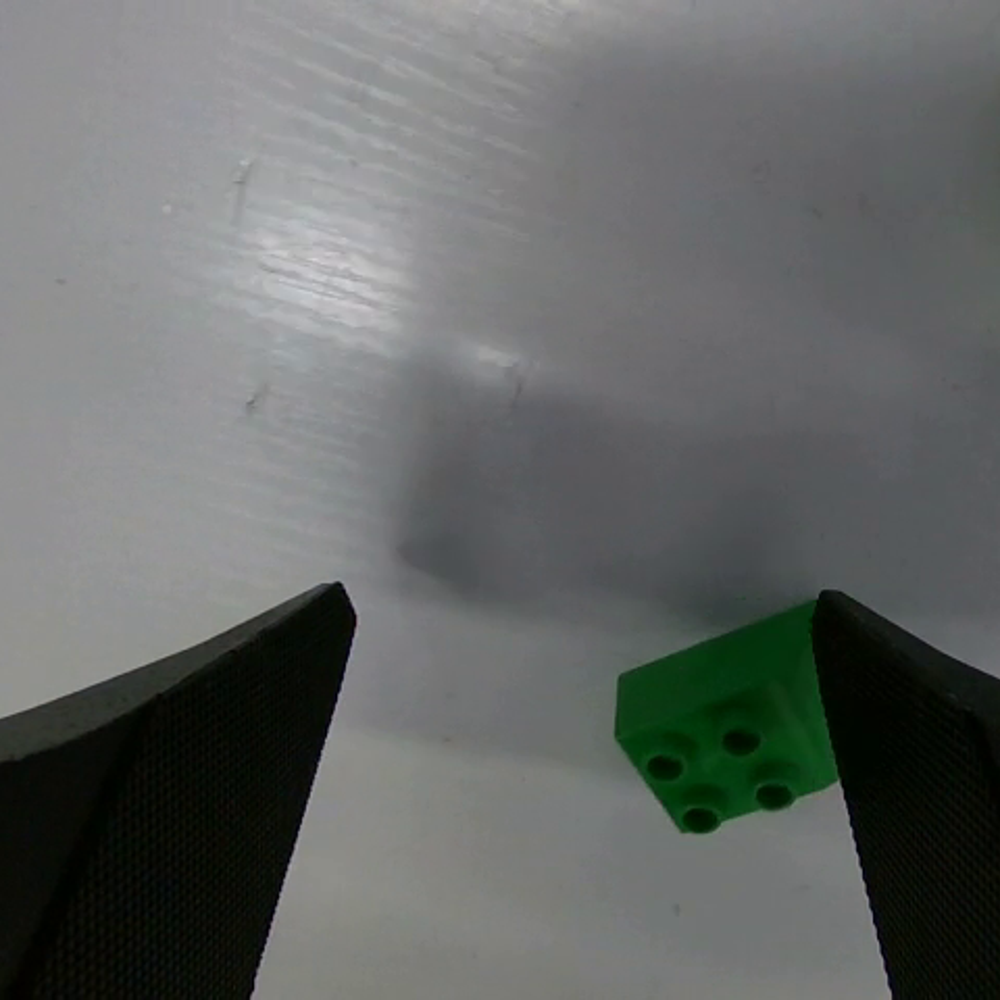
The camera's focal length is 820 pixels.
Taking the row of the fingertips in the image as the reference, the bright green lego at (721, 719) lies below it.
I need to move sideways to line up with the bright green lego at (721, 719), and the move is 3 centimeters to the right.
